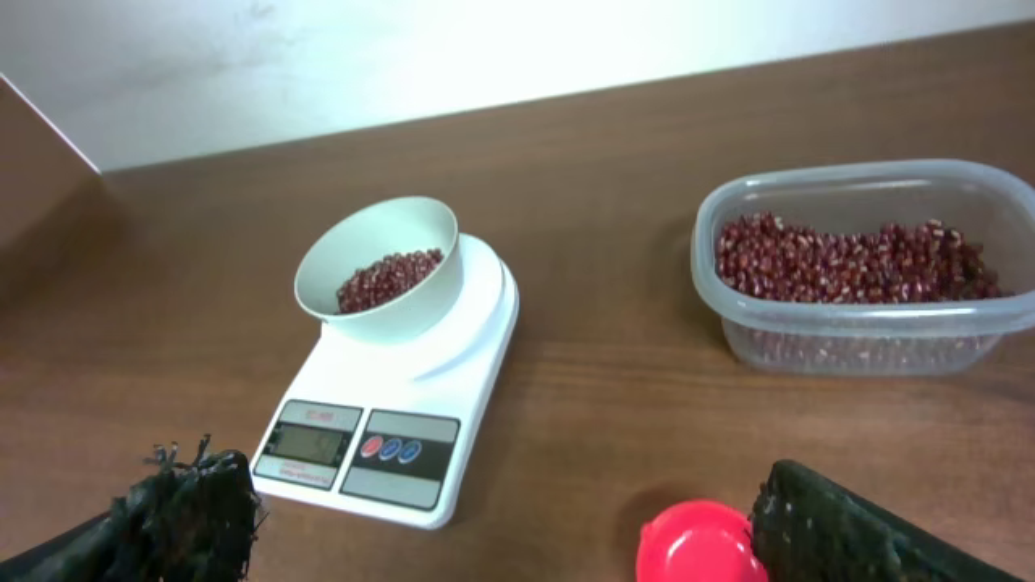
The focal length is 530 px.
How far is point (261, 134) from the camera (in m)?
0.798
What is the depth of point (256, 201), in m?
0.676
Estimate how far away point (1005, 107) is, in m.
0.418
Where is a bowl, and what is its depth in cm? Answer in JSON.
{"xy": [405, 225], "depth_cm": 40.9}
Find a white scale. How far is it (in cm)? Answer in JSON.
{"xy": [367, 438], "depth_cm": 33.6}
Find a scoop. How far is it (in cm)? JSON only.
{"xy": [696, 540], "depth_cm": 24.1}
